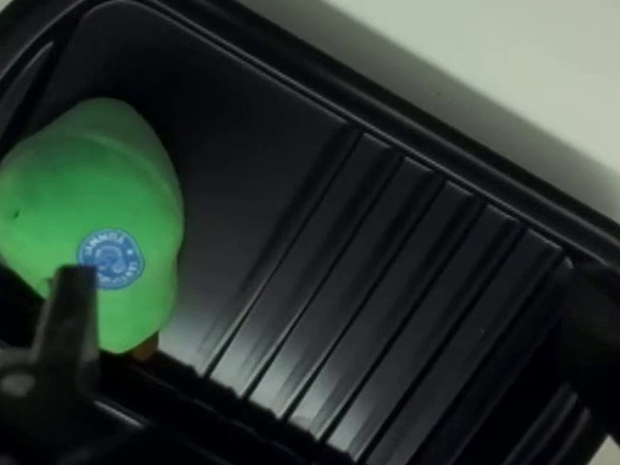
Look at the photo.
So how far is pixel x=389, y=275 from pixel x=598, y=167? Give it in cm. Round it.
8 centimetres
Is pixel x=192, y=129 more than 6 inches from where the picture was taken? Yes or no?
yes
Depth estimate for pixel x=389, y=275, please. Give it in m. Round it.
0.34 metres
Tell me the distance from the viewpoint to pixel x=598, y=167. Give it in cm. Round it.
34 centimetres
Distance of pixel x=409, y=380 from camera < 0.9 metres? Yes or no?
yes
